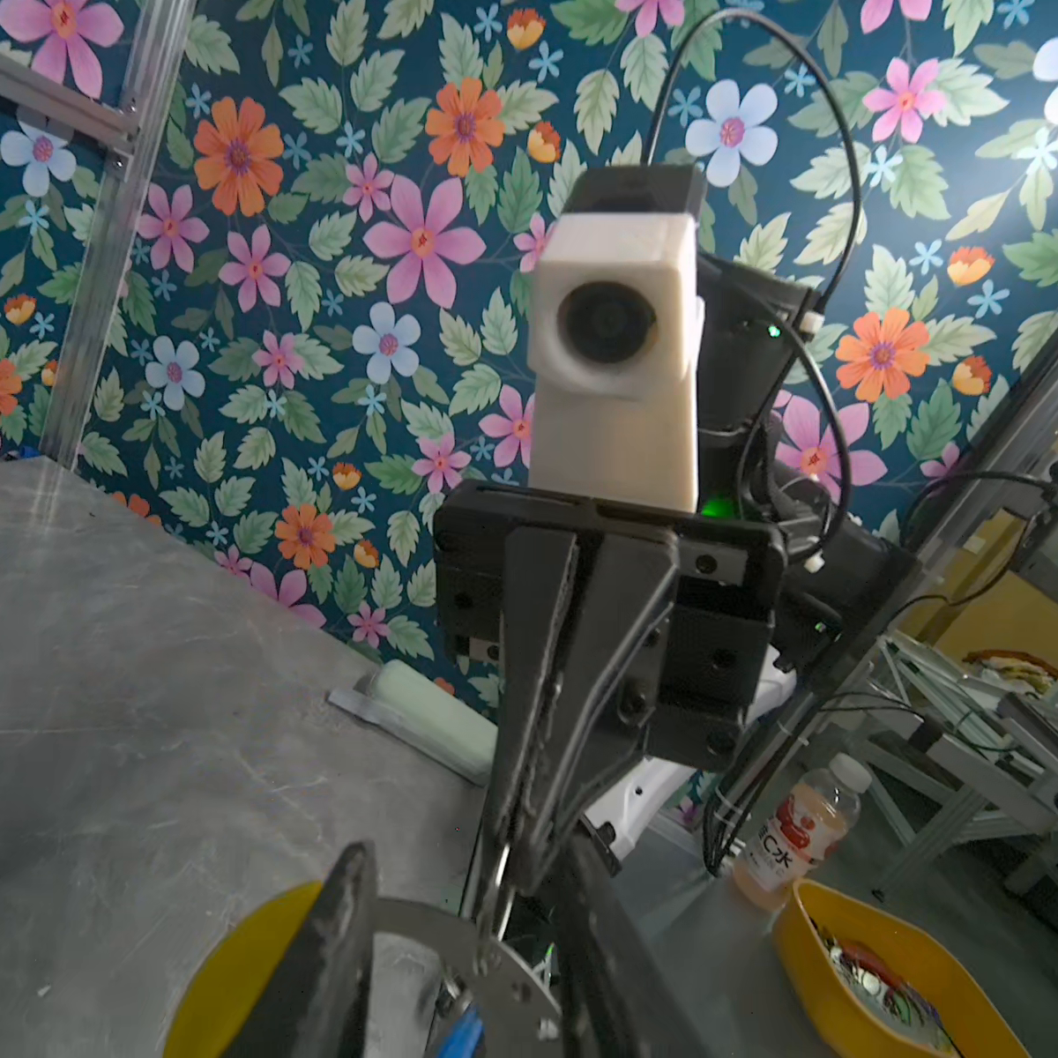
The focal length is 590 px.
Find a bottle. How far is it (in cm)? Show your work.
Position in the image: (800, 835)
Edges: (746, 896), (861, 763)
Apparent span = sqrt((861 - 746)**2 + (896 - 763)**2) = 176 px
Actual span ~ 20.0 cm
Distance = focal length * actual span / apparent span = 590 * 20.0 / 176 = 67.0 cm
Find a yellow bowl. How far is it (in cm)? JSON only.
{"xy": [912, 953], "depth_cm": 69.6}
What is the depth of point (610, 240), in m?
0.125
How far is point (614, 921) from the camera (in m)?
0.073
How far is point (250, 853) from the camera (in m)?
0.471
